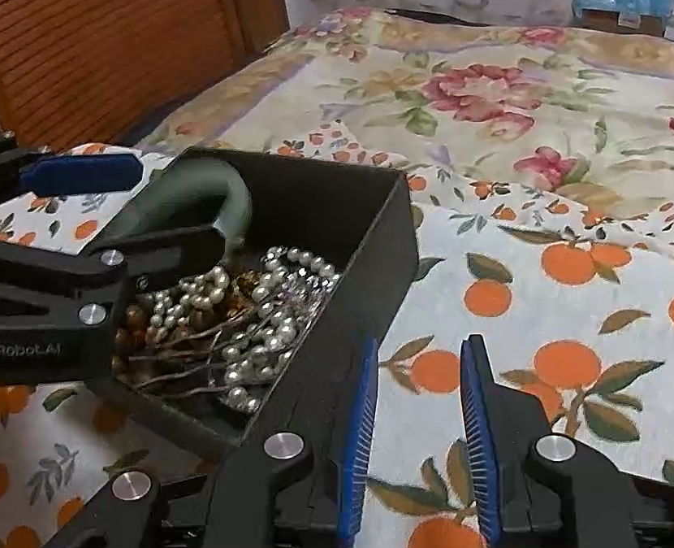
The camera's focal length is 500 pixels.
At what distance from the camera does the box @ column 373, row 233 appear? Around 18.0 centimetres.
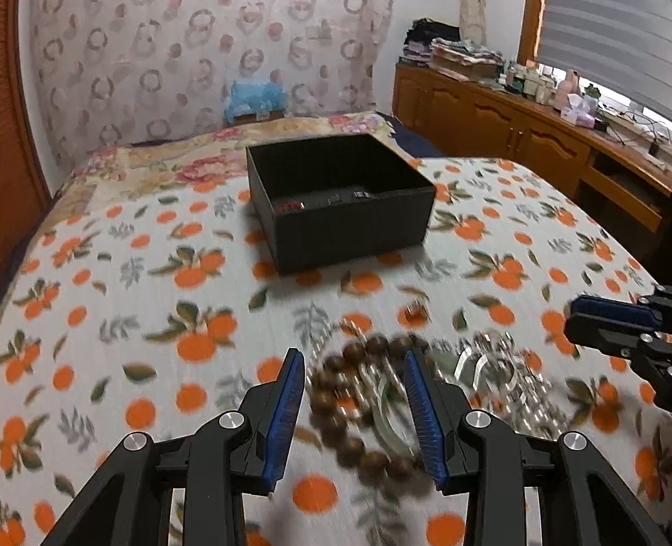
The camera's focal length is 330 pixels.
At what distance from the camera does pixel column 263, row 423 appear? Around 7.9 centimetres.
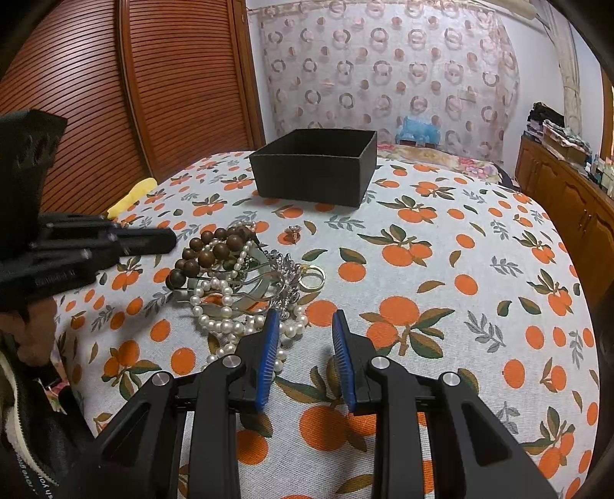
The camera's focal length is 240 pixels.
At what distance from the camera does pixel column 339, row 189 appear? Around 23.8 centimetres.
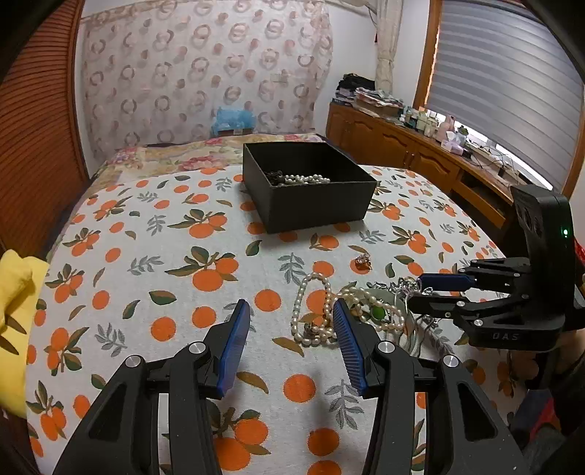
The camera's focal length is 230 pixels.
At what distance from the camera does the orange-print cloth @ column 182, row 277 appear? Around 18.1 centimetres.
